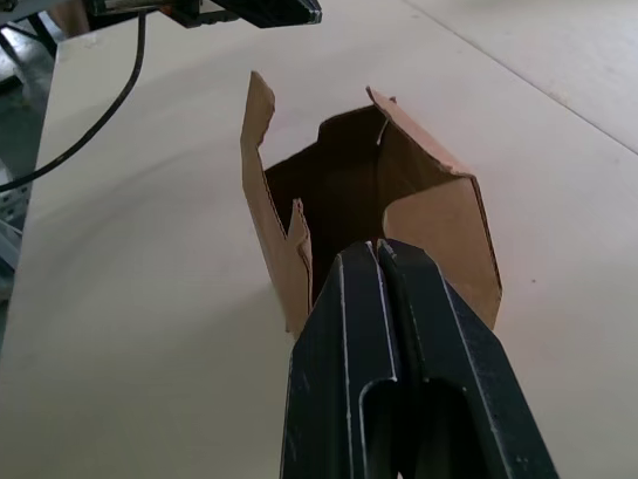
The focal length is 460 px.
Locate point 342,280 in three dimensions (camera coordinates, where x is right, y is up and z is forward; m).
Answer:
(0.004, -0.006, 0.073)

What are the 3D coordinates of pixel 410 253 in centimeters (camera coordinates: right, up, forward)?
(1.6, -0.2, 8.0)

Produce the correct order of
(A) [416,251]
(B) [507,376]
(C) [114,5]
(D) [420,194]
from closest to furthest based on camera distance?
(B) [507,376] → (A) [416,251] → (D) [420,194] → (C) [114,5]

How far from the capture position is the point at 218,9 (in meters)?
0.236

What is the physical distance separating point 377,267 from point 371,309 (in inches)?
0.45

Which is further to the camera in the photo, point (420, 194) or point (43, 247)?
point (43, 247)

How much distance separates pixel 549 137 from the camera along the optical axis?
0.270 meters

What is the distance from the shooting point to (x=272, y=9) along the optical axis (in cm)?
21.0

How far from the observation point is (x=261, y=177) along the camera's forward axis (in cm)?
15.4

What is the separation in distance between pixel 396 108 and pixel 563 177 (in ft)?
0.411

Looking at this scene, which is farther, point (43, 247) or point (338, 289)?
point (43, 247)

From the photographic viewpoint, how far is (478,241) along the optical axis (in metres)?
0.129

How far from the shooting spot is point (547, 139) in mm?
269

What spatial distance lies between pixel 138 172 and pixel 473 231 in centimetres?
28.5

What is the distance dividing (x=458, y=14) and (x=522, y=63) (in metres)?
0.106

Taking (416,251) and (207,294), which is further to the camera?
(207,294)

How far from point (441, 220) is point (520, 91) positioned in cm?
23.2

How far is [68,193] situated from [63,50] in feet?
1.052

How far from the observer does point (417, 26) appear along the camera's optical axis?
1.332 feet

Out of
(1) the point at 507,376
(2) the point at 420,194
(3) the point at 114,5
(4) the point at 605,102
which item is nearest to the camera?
(1) the point at 507,376

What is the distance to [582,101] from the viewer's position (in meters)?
0.283

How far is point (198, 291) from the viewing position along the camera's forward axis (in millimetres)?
253

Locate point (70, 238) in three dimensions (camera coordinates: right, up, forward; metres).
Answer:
(-0.167, 0.001, 0.314)
